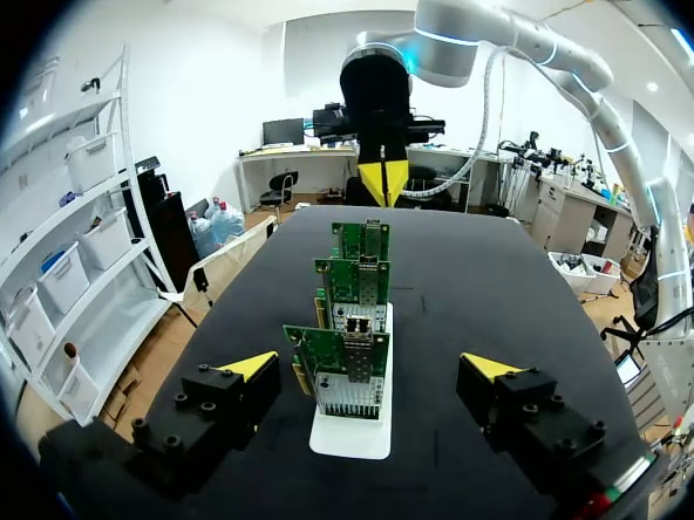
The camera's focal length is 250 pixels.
Prompt: Depth of the spot at (x=529, y=207) from the viewer?
Response: 181 cm.

Prompt: What's the range from the camera to the spot at (x=291, y=315)?
Response: 36 cm.

Prompt: Which one's further back, the spot at (x=399, y=383) or the spot at (x=238, y=90)?
Response: The spot at (x=238, y=90).

Prompt: How far is the spot at (x=388, y=82) from the spot at (x=529, y=207)?
Response: 233 cm.

